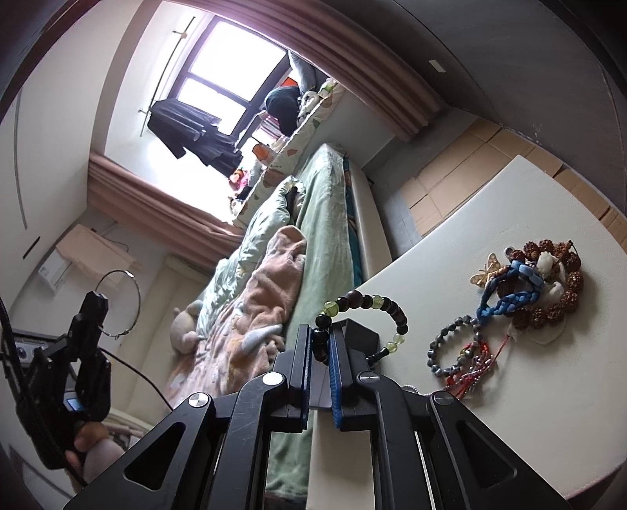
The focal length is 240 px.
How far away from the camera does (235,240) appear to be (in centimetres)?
206.7

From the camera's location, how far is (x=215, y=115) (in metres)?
2.01

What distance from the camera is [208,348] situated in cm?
112.9

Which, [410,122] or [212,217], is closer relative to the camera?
[410,122]

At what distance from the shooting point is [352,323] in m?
0.29

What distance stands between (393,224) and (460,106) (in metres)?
0.92

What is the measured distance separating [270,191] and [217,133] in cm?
99.2

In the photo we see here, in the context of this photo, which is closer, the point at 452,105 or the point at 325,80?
the point at 452,105

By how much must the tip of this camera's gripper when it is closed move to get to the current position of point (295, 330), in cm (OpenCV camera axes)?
(-4.9, 9.3, 38.6)

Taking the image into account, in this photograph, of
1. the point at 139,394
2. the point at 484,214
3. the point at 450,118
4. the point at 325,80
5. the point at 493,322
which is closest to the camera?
the point at 493,322

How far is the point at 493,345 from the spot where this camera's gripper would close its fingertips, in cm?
17.1

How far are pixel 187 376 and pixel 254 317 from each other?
1.22 meters

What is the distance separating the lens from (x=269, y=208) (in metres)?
1.01

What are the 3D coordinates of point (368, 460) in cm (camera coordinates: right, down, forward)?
(5.8, 21.5, 20.7)

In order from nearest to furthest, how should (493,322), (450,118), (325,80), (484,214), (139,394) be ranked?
(493,322) < (484,214) < (450,118) < (325,80) < (139,394)

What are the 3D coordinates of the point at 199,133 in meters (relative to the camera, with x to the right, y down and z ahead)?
(-1.056, -1.228, 1.730)

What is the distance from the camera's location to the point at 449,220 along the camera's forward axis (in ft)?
0.97

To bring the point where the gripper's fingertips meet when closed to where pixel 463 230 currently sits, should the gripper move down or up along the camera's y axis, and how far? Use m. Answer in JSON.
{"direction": "up", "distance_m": 0.087}

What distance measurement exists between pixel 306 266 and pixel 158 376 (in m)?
1.99

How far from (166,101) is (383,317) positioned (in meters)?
2.77

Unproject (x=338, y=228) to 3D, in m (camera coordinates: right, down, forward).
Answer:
(0.069, -0.136, 0.768)

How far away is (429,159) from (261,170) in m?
1.67

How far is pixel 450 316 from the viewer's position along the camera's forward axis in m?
0.23

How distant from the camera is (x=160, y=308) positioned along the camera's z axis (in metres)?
2.03

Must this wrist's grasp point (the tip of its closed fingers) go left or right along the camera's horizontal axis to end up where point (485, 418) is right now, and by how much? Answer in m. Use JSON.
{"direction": "right", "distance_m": 0.144}

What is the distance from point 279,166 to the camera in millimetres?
1689

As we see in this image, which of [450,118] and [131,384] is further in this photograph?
[131,384]
